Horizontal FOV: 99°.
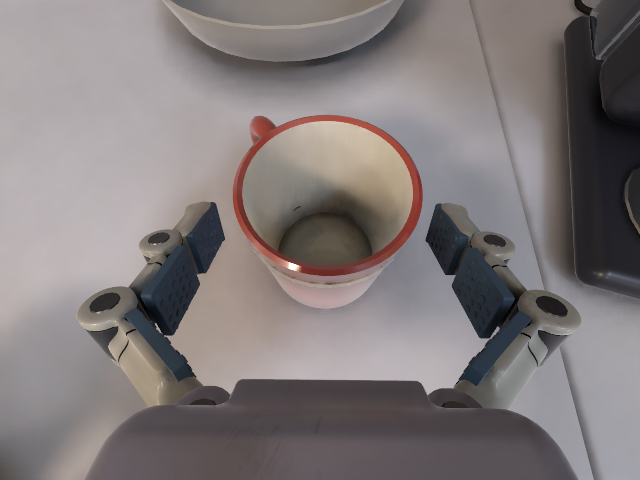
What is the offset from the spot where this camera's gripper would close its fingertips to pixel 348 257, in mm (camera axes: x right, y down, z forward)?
(18, 22, 54)

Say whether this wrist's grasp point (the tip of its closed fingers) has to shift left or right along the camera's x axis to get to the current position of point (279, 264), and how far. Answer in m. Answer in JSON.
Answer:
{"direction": "left", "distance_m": 0.018}

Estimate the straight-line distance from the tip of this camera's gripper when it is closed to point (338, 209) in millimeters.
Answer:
64

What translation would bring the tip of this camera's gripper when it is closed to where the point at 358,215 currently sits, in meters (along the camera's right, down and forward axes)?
(0.025, -0.007, 0.054)

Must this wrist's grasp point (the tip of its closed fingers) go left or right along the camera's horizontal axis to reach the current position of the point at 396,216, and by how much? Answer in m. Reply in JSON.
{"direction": "right", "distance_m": 0.036}

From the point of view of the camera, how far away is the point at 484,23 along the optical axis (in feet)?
1.015

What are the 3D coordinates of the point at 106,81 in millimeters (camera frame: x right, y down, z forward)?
(-215, -160, 275)

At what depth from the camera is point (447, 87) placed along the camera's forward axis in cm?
26.9

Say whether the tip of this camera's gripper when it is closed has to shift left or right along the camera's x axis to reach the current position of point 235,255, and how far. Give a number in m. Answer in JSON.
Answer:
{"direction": "left", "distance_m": 0.065}

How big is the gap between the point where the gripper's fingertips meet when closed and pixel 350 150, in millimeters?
40

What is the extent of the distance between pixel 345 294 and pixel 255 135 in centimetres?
10.3

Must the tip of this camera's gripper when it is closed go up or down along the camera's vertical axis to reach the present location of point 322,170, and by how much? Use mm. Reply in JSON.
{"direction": "up", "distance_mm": 32}

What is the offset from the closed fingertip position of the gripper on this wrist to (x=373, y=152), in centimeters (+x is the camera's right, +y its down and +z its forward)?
(2.4, -3.4, -0.3)

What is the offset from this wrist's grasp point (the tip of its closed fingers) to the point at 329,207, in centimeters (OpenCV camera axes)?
(0.4, -1.4, 6.2)

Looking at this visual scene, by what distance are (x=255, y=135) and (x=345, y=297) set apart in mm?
105

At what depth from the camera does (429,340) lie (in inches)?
6.99

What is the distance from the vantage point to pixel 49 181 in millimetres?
228

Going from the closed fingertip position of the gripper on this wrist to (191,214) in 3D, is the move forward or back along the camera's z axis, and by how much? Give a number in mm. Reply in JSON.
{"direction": "back", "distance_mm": 18}

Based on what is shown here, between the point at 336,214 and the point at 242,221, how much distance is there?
10.9 centimetres

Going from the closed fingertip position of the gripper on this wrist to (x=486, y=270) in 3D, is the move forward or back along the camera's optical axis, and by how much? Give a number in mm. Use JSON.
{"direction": "back", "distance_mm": 45}
